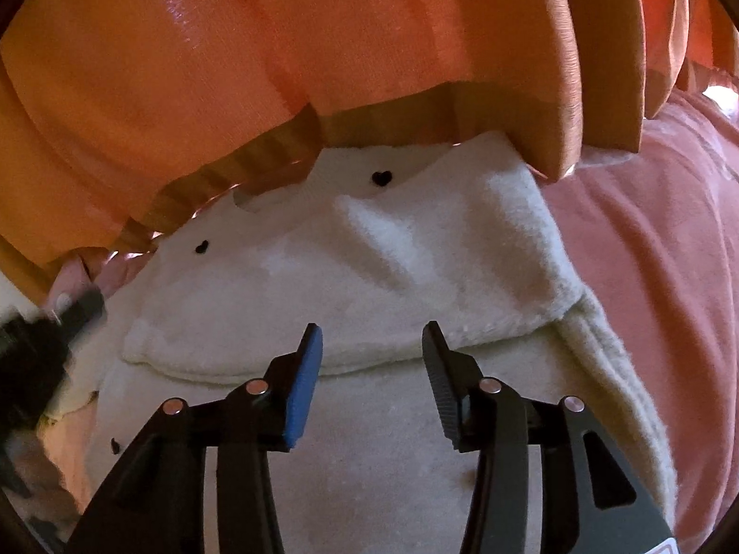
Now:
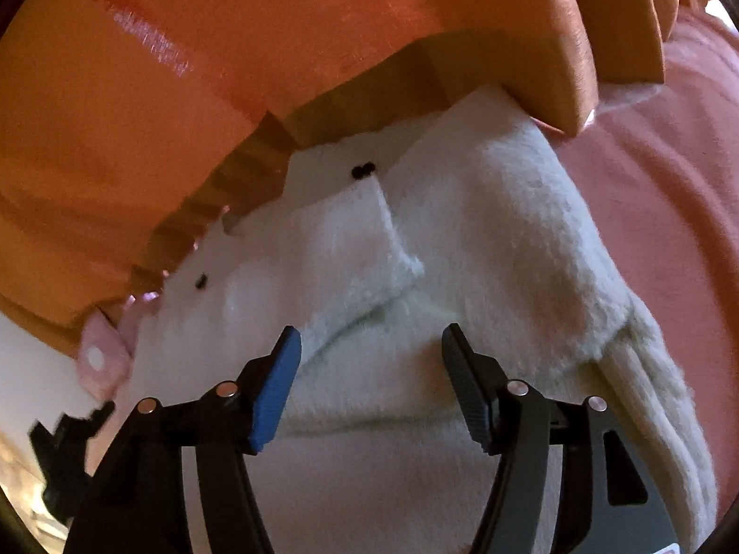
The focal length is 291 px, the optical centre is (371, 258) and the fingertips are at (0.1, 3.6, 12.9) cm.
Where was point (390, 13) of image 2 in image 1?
[436, 55]
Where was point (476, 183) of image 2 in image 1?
[479, 201]
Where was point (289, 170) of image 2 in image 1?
[316, 162]
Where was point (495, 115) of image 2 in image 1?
[497, 155]
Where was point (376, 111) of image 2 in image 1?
[401, 131]
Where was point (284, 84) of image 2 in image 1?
[334, 89]
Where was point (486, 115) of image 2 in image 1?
[491, 153]
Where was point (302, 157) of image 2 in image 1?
[330, 153]
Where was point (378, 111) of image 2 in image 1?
[402, 132]
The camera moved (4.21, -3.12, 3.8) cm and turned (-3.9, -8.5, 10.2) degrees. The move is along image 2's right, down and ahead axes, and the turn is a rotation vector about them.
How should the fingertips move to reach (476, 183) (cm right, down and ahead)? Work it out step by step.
Same point in image 1: (479, 201)
Lens distortion: small
Without the rotation = (479, 201) rotated by (3.9, 8.5, -10.2) degrees = (519, 152)
Disparity in x = 519 - 476 = 43 px
Pixels from centre = 519 - 371 = 148 px
Depth = (focal length * move right - pixels from centre * move ahead) / disparity = (291 * 4.21 - 148 * 3.8) / 43 = (1225.11 - 562.4) / 43 = 662.71 / 43 = 15.4 cm
Right of the camera ≈ 6.0 cm
Down from the camera ≈ -4.3 cm
From the fingertips = (right, down, depth) - fingertips = (6.0, -4.3, 15.4) - (0.1, 3.6, 12.9) = (5.9, -7.9, 2.5) cm
Between the fingers? no
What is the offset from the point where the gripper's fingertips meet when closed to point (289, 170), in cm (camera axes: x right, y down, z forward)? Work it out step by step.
Same point in image 1: (316, 162)
Lens distortion: small
Without the rotation = (316, 162) rotated by (3.9, 8.5, -10.2) degrees = (341, 149)
Disparity in x = 341 - 289 = 52 px
Pixels from centre = 341 - 371 = -30 px
Depth = (focal length * move right - pixels from centre * move ahead) / disparity = (291 * 4.21 - (-30) * 3.8) / 52 = (1225.11 - (-114)) / 52 = 1339.11 / 52 = 25.8 cm
Right of the camera ≈ -7.8 cm
Down from the camera ≈ -8.3 cm
From the fingertips = (right, down, depth) - fingertips = (-7.8, -8.3, 25.8) - (0.1, 3.6, 12.9) = (-7.9, -11.9, 12.9) cm
Between the fingers? no
